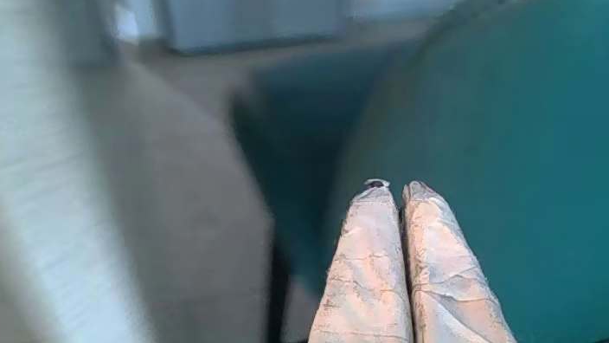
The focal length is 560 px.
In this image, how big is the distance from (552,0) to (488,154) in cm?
6.9

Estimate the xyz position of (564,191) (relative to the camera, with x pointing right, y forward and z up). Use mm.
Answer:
(119, 248, -9)

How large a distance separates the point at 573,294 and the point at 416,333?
26.6 centimetres

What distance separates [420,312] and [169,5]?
197.9 cm

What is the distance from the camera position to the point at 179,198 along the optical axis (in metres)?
1.443

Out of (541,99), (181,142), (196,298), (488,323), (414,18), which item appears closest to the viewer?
(488,323)

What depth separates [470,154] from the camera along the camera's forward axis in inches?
9.59

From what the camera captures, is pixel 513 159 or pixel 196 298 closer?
pixel 513 159

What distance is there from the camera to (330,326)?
0.089m

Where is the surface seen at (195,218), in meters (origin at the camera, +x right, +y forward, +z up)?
(-0.260, 1.380, -0.117)

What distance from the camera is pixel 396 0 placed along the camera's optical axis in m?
2.226

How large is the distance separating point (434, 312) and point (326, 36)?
210.0 cm

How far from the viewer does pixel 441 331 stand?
85mm

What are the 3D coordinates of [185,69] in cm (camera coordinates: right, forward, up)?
(-39.5, 198.3, 33.7)

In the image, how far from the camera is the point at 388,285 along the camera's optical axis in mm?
98

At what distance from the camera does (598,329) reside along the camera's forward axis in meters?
0.353

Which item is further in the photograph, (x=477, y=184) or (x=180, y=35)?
(x=180, y=35)

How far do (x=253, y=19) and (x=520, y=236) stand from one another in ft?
6.108

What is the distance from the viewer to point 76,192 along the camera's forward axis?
24.3 cm

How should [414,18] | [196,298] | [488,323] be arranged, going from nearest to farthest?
[488,323] → [196,298] → [414,18]

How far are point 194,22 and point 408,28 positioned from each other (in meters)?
0.841

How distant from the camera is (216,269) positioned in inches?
48.78

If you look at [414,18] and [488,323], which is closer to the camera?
[488,323]
